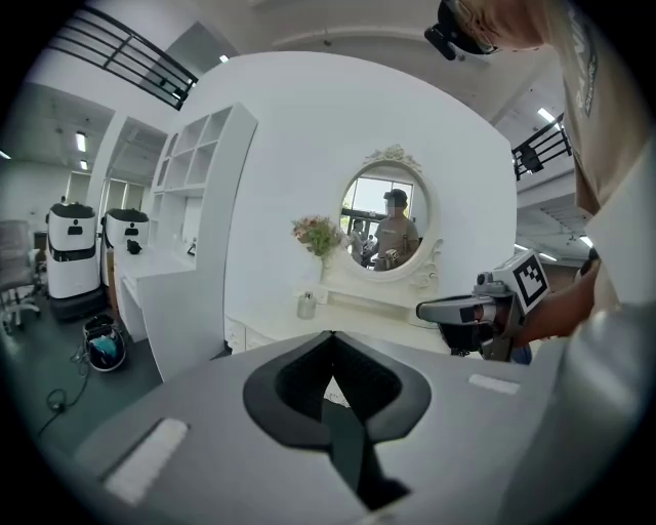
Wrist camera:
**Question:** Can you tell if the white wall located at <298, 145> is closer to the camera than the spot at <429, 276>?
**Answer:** No.

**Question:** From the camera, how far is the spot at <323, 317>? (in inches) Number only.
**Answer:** 23.2

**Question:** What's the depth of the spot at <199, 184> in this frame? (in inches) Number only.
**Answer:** 29.0

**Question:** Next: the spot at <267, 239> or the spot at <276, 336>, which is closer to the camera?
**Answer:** spot at <276, 336>

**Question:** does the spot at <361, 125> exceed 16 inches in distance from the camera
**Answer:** Yes.

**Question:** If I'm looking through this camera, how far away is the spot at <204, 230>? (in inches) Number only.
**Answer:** 31.0

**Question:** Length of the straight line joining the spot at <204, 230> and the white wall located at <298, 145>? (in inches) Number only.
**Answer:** 30.9

